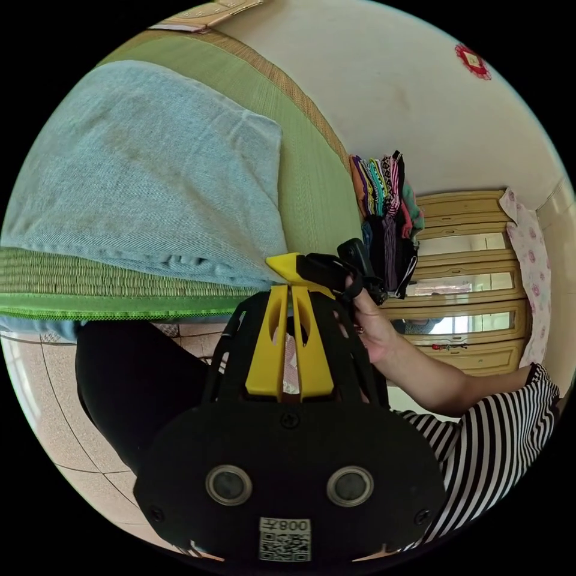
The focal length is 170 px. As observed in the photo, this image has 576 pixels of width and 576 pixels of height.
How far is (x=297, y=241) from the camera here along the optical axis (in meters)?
0.352

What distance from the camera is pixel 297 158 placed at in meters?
0.392

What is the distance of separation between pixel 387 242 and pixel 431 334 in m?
1.270

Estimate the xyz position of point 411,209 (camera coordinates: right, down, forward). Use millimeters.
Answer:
(961, -682, 1037)

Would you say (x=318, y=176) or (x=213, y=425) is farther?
(x=318, y=176)

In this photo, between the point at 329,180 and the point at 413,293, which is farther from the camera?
the point at 413,293

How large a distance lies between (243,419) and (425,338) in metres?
1.995

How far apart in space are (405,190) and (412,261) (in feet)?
1.894

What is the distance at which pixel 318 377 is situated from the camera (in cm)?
6.7

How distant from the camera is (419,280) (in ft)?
4.785

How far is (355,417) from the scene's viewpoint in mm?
47

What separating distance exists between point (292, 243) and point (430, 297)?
5.808ft

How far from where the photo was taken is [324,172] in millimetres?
532

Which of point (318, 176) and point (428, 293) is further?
point (428, 293)

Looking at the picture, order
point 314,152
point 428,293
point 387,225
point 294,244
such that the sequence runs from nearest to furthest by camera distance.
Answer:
point 294,244, point 314,152, point 387,225, point 428,293

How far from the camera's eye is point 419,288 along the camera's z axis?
145.7cm

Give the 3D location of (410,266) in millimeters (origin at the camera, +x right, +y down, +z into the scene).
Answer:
(942, -222, 1134)

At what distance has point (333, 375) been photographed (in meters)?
0.067

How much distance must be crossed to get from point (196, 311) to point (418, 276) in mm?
1935

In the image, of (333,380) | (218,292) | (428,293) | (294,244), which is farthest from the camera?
(428,293)

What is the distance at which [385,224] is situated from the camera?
0.819 meters

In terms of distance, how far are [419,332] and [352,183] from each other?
1579 millimetres

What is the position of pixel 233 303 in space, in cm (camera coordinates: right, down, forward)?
(-7.4, 1.2, 20.7)
